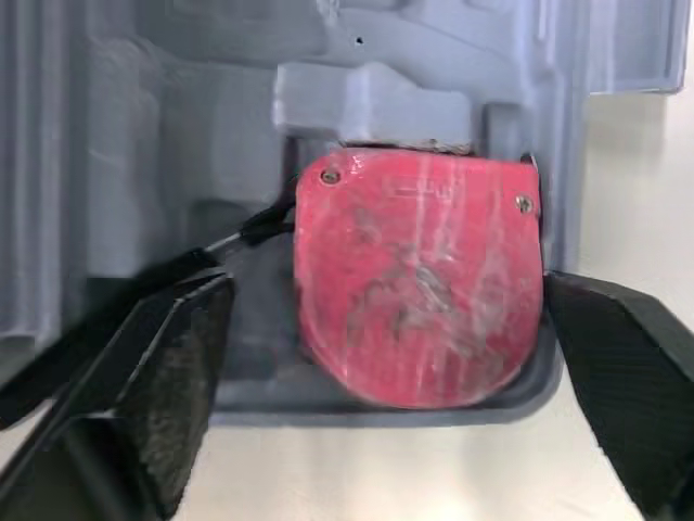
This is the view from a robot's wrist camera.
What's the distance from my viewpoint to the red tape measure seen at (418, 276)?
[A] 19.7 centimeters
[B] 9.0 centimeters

B

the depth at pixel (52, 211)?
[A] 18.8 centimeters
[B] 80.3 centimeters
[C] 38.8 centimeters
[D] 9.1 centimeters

D

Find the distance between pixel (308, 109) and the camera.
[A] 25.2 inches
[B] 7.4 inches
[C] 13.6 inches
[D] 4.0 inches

D

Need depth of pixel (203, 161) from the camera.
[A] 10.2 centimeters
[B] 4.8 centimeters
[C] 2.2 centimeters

A

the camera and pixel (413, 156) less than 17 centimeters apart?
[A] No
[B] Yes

B

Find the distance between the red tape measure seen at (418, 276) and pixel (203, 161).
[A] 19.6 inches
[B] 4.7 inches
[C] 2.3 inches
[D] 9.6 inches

C

